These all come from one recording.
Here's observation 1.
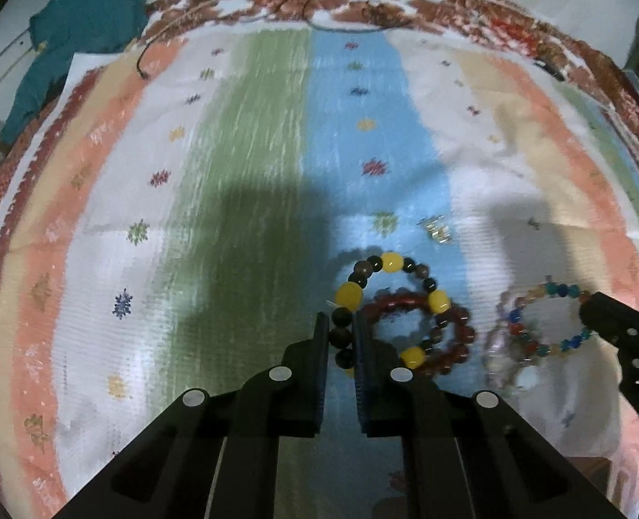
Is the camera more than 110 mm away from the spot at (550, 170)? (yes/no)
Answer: yes
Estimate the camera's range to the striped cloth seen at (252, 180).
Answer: 211 mm
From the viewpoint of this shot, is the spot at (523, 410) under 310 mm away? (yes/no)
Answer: yes
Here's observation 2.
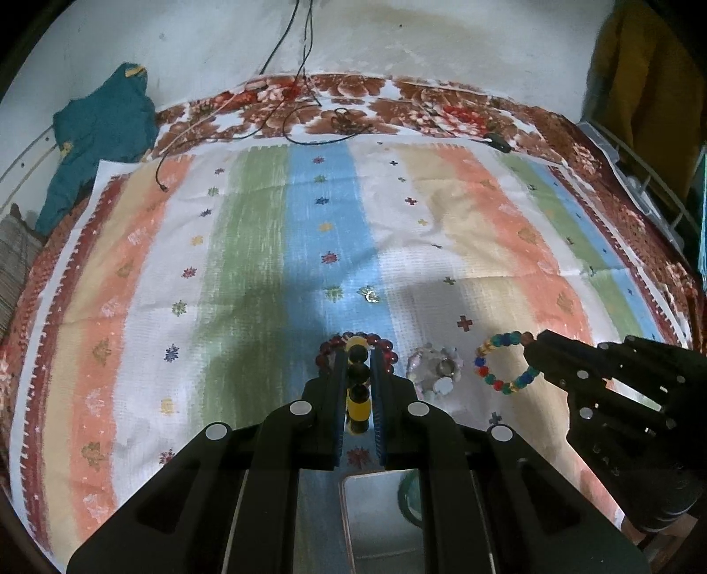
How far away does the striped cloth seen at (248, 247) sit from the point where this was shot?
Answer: 339 mm
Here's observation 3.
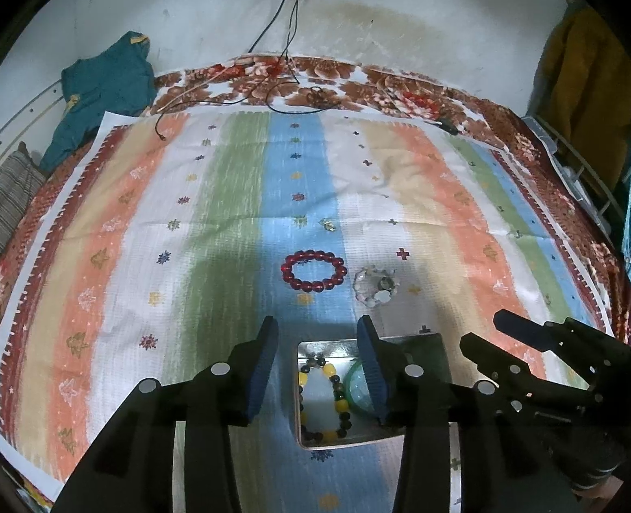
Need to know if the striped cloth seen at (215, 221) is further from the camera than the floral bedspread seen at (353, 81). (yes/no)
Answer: no
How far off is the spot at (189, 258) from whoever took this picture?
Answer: 298 mm
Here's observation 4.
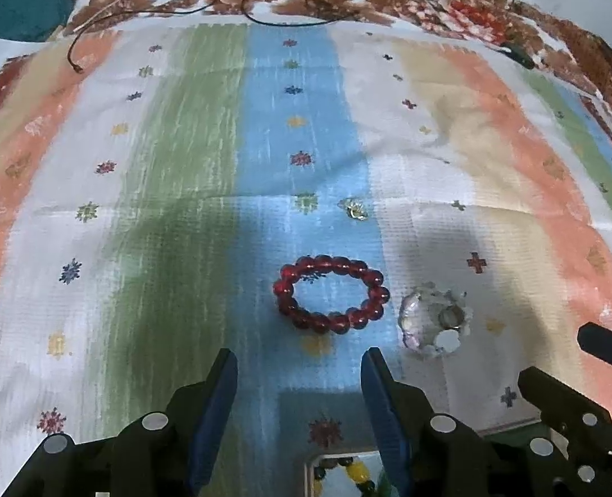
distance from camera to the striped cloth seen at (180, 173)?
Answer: 291 mm
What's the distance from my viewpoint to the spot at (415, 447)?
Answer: 70 mm
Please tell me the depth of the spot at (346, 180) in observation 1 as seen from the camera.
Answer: 212 mm
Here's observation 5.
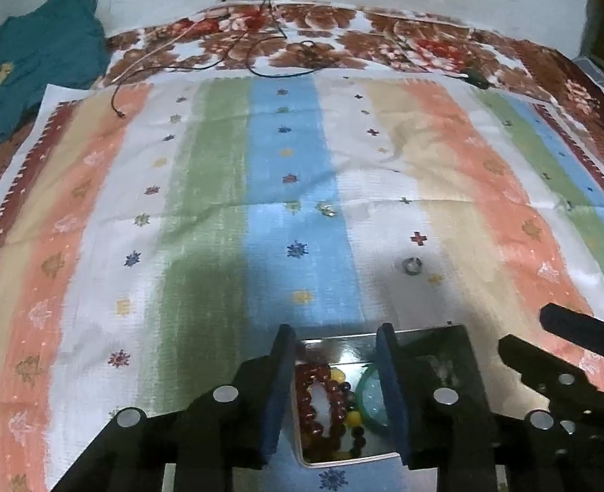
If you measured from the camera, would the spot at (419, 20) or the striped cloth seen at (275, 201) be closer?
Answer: the striped cloth seen at (275, 201)
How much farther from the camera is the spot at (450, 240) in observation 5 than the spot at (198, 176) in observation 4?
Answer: 73 mm
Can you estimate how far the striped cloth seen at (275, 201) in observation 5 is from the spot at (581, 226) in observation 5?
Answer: 498 mm
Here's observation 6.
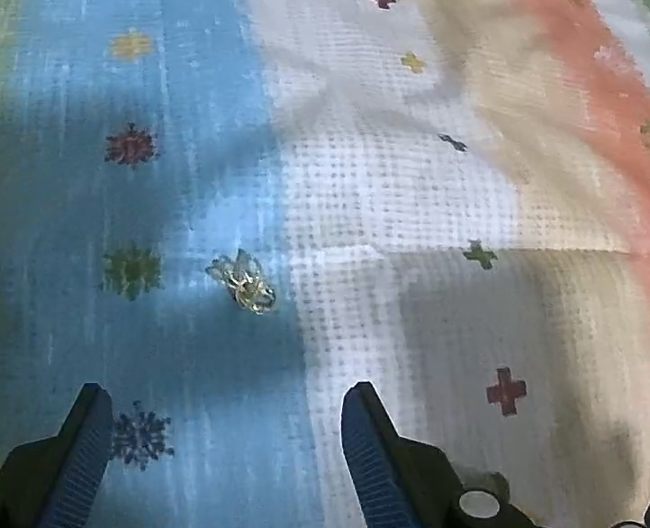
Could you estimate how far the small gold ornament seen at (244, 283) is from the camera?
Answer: 198 mm
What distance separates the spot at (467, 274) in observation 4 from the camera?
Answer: 264 mm
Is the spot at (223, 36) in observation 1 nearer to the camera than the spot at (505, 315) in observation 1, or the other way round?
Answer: the spot at (505, 315) in observation 1
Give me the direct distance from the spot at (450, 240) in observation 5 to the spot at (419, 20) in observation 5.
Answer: 822 mm
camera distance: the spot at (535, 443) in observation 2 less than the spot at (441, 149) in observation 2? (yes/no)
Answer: yes
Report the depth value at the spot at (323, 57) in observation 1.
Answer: 296 mm
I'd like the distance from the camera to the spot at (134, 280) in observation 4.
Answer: 229 mm
